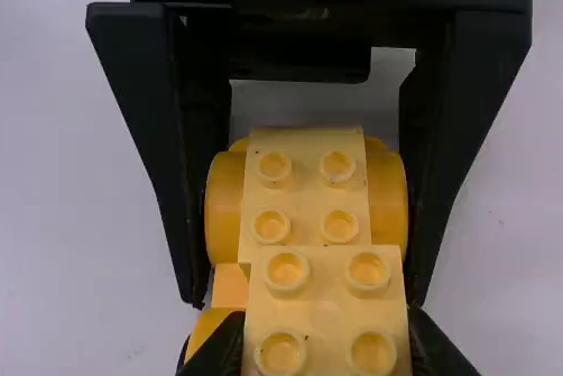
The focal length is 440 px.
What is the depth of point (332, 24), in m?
0.110
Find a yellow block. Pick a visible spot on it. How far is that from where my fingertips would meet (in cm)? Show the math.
Where the fingertips would meet: pixel (332, 336), depth ≈ 9.5 cm
Yellow block: pixel (325, 372), depth ≈ 8.0 cm
Forward = object depth − fingertip depth = 8.0 − 9.5 = -1.5 cm
Right of the fingertips ≈ -0.1 cm
Down from the fingertips ≈ 0.1 cm
Straight-line distance = √(forward² + right² + down²) = √((-1.5)² + (-0.1)² + 0.1²) = 1.5 cm
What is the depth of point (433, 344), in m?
0.076
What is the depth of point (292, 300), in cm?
8.8
